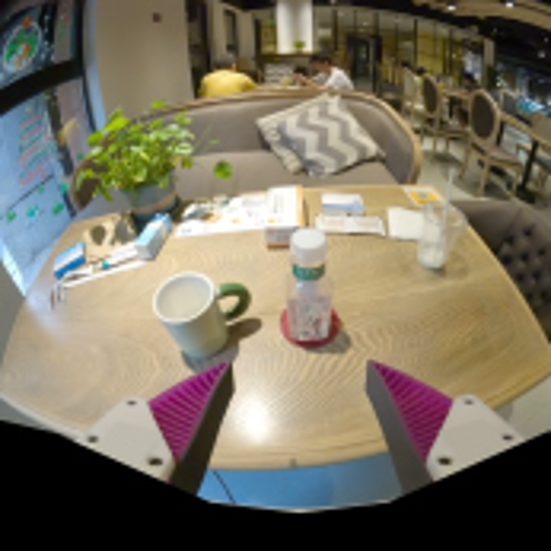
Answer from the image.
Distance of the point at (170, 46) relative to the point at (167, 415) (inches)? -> 131.3
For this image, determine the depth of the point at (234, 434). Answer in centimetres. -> 30.2
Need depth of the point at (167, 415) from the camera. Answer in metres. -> 0.097
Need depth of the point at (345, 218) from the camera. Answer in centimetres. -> 59.0
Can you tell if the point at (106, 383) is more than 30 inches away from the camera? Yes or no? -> No.
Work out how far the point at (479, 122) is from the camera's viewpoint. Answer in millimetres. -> 1599
